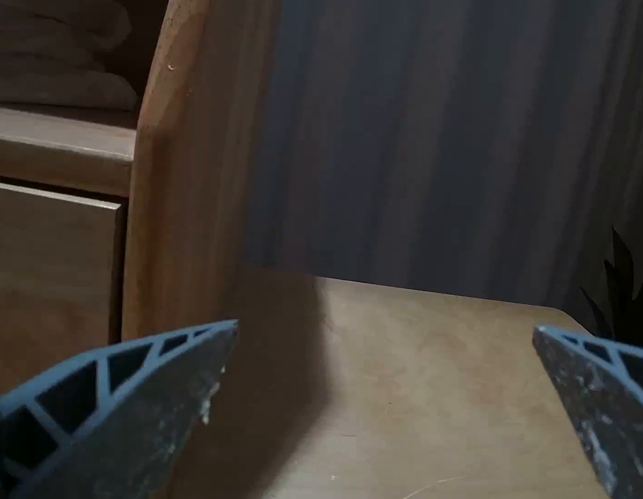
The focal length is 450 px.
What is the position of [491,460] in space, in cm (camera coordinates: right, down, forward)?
(10.9, 14.2, 28.4)

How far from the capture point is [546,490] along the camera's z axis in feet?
0.857

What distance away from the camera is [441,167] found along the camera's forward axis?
1.026 m

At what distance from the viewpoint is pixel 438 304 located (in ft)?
1.696

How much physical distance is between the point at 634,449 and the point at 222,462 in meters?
0.234

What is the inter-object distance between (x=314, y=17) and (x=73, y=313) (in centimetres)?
93.1

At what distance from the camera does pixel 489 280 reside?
3.673ft

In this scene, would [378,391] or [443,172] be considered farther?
[443,172]

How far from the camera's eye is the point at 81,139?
16.3 cm

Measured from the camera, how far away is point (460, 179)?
40.73 inches

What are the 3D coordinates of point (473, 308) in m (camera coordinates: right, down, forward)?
(0.180, 0.074, 0.524)

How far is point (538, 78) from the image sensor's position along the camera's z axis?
0.957 meters

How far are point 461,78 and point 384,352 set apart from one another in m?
0.787

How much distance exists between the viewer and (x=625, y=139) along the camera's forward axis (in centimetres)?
99.7

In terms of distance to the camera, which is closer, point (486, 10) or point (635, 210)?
point (486, 10)

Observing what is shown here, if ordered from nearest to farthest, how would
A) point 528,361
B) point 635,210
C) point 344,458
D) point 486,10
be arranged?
1. point 344,458
2. point 528,361
3. point 486,10
4. point 635,210

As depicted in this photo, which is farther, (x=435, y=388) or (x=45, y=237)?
(x=435, y=388)

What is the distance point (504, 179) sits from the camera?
3.391 ft

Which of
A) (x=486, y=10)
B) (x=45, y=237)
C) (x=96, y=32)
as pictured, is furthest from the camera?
(x=486, y=10)

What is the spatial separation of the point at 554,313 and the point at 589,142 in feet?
2.236

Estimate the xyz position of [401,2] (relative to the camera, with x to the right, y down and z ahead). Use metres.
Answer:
(0.168, -0.546, 0.915)

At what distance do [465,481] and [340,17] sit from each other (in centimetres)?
93.0

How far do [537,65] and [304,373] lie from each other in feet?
3.115
